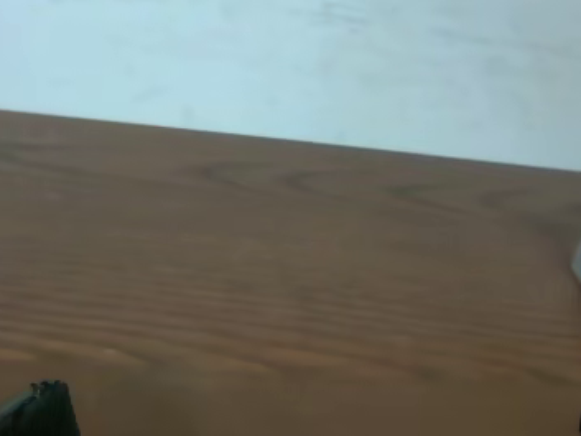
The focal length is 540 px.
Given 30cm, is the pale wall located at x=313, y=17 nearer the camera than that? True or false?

False

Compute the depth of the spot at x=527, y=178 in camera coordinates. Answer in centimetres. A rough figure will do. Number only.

61

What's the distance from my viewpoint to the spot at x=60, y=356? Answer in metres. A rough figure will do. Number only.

0.31

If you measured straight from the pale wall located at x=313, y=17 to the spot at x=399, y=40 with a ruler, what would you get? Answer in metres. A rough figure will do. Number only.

0.09

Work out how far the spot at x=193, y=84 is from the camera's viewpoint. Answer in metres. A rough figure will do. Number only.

0.58

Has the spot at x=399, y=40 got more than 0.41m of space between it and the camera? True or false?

True

